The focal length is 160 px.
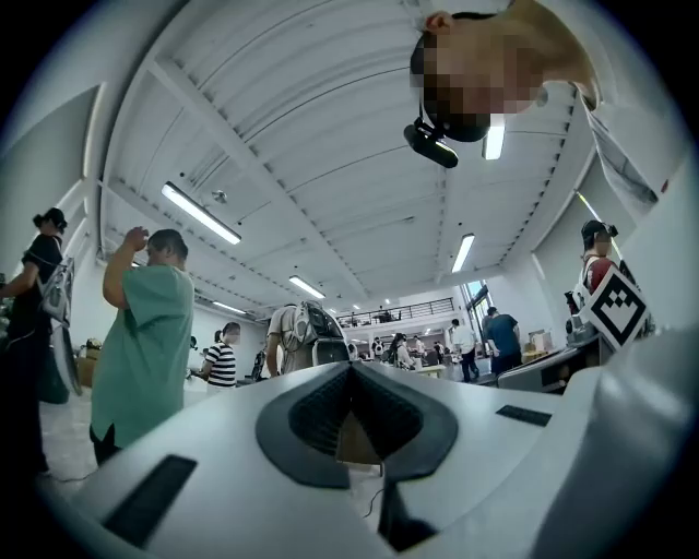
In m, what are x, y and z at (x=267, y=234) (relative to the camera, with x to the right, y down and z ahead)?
(-1.248, -0.700, 2.334)

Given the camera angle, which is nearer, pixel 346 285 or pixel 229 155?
pixel 229 155

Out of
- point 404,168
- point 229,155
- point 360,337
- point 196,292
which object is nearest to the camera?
point 229,155

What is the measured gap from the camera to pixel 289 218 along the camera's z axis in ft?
6.189

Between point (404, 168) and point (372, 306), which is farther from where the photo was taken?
point (372, 306)

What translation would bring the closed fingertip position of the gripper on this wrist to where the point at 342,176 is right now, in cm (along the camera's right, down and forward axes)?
(-6.9, -118.4, 151.0)

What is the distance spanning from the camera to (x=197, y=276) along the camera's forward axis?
127.91 inches

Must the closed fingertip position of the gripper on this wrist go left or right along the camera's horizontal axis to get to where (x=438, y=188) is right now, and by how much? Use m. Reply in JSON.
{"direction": "right", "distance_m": 1.120}

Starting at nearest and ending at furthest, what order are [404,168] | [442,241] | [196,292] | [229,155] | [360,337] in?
[229,155], [404,168], [442,241], [196,292], [360,337]

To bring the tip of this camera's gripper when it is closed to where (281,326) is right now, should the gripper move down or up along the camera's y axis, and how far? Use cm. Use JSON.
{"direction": "down", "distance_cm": 32.2}

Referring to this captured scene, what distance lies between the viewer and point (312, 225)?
2.240 metres

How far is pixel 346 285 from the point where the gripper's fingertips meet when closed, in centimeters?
400.3

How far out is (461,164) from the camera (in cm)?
126.4

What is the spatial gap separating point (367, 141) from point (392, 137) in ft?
0.802

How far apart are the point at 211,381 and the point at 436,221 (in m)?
3.495

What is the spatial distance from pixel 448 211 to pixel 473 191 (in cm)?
45.2

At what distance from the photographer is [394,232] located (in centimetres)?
246.3

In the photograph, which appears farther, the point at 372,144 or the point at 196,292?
the point at 196,292

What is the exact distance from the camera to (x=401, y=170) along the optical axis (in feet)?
5.134

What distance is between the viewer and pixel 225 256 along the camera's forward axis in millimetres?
2705

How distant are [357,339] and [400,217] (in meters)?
4.282

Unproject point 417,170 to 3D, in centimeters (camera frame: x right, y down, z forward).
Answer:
(77.8, -121.4, 155.2)

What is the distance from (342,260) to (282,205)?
161.7 cm

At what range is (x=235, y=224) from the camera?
2.066 meters

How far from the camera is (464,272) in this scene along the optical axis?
370.2 cm

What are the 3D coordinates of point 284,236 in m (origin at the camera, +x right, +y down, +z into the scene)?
(-0.987, -0.672, 2.414)

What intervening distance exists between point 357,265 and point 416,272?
146.8 cm
